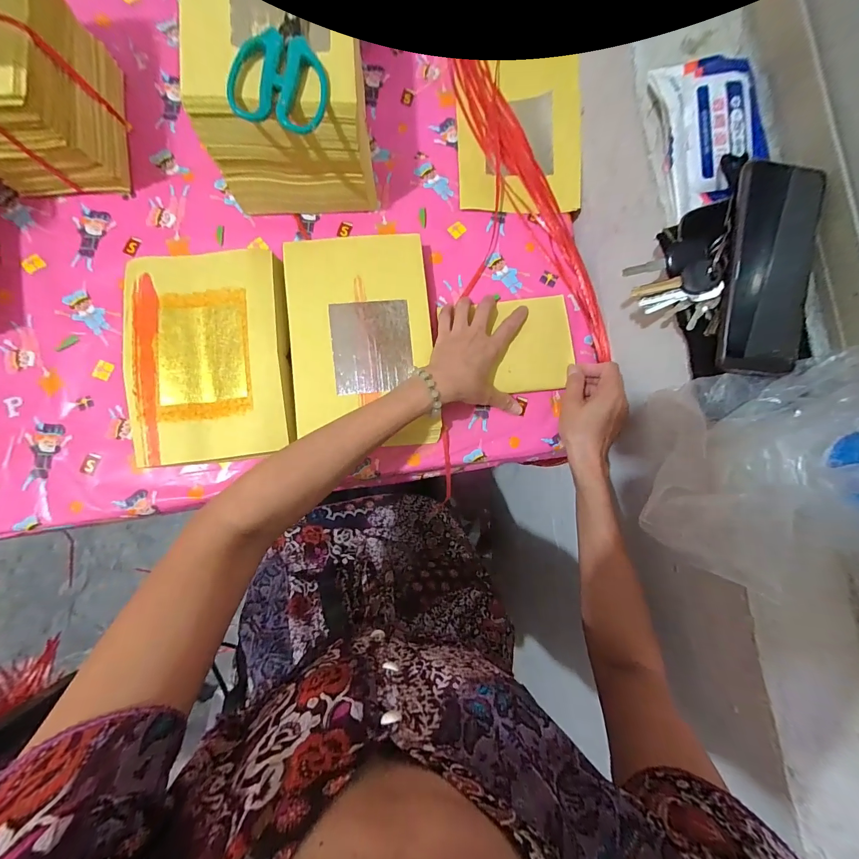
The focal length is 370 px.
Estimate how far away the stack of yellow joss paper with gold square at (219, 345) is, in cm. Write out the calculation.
Edge pixels: (208, 252), (208, 462)
Physical size ≈ 23.6 cm
Size in the image = 462 - 252 = 210 px
Distance = focal length × physical size / size in the image = 370 × 23.6 / 210 = 41.6 cm
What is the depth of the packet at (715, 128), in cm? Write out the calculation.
Edge pixels: (697, 60), (722, 199)
Physical size ≈ 13.5 cm
Size in the image = √((722 - 697)² + (199 - 60)²) = 141 px
Distance = focal length × physical size / size in the image = 370 × 13.5 / 141 = 35.4 cm
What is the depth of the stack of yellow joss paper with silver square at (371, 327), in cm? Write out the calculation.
Edge pixels: (386, 235), (386, 445)
Physical size ≈ 24.8 cm
Size in the image = 445 - 235 = 210 px
Distance = focal length × physical size / size in the image = 370 × 24.8 / 210 = 43.7 cm
